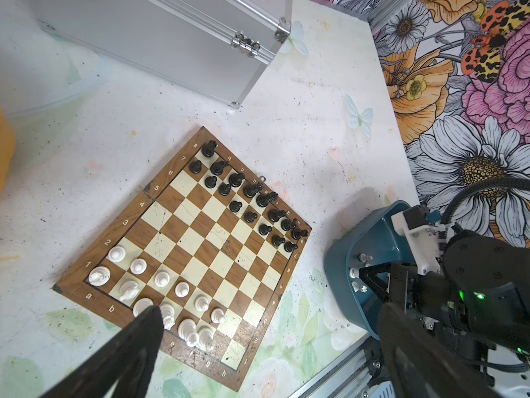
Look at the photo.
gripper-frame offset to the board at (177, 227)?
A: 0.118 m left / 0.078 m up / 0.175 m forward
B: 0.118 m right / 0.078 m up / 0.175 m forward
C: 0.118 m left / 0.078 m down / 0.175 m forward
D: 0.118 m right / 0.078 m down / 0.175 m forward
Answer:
C
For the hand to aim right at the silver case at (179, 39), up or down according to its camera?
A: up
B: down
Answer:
A
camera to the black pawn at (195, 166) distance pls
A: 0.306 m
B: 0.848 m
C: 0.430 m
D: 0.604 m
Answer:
A
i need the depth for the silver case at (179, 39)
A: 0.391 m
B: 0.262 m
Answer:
B
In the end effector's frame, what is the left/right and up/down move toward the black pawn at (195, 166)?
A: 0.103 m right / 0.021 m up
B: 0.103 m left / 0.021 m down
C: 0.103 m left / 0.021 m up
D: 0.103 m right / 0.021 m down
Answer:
B
